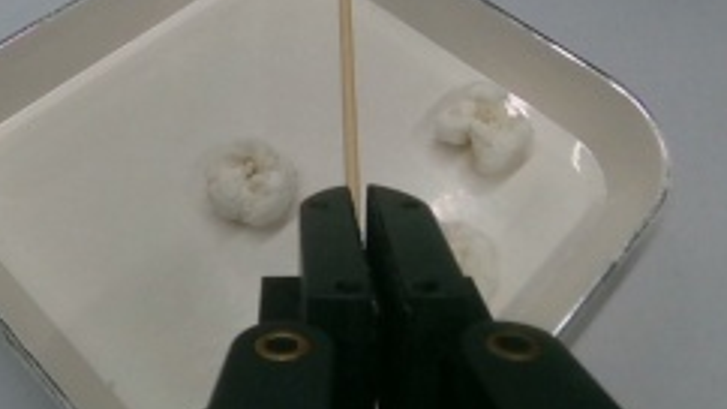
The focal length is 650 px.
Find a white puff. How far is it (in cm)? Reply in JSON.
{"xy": [253, 178], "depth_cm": 16.2}
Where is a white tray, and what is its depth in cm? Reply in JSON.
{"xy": [55, 142], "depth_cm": 17.7}
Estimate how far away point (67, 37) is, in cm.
18.2
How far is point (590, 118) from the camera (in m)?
0.177
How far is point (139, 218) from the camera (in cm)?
16.5
